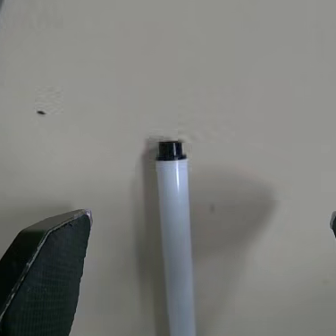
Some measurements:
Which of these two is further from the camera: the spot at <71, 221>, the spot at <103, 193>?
The spot at <103, 193>.
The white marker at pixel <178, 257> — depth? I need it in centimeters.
11.0cm.
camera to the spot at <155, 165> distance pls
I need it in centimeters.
11.5cm.
